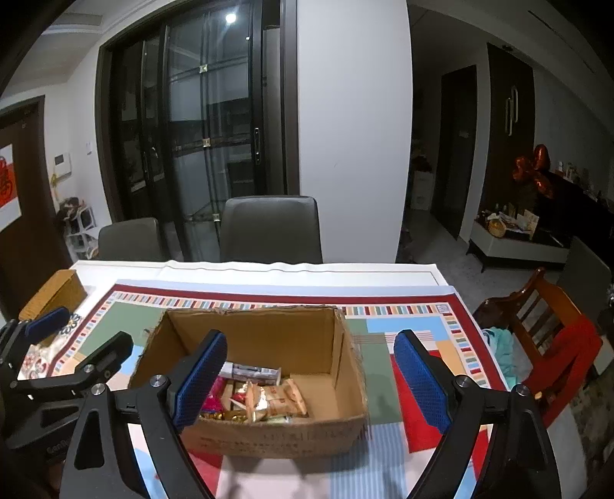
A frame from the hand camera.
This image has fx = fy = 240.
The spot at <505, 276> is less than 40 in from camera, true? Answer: Nope
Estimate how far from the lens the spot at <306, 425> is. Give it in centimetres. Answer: 15.5 cm
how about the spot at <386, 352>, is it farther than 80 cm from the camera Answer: Nope
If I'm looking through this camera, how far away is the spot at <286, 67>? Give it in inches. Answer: 35.1 in
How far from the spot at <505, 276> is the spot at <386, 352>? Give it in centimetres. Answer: 226.5 cm
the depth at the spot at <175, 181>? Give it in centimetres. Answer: 137.0 cm
